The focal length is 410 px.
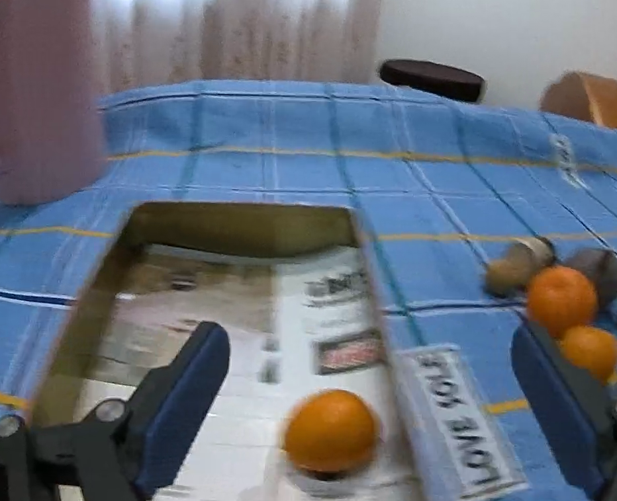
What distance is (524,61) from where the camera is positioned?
6.740 feet

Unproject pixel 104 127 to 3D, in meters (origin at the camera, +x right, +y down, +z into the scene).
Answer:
(-0.250, -0.140, 0.428)

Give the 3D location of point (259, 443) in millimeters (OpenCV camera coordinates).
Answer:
(-24, 87, 168)

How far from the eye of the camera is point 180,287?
0.249 metres

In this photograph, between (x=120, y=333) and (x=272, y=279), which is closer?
(x=120, y=333)

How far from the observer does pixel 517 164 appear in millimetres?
443

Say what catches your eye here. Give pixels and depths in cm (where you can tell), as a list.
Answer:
- orange (331, 429): 14.6 cm
- rectangular tin tray (247, 221): 25.9 cm
- pink jug (26, 83)

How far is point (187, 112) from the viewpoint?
1.412 feet

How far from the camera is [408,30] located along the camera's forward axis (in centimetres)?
227.5

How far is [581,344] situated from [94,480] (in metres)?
0.226

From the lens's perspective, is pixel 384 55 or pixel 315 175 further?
pixel 384 55

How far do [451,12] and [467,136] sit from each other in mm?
2240

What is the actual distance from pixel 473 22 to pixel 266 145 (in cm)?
235.2

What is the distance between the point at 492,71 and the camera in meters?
2.179

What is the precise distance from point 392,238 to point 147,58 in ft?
3.703

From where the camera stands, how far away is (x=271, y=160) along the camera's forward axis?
1.342 ft

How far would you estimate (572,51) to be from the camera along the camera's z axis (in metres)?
1.874

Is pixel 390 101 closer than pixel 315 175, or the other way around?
pixel 315 175
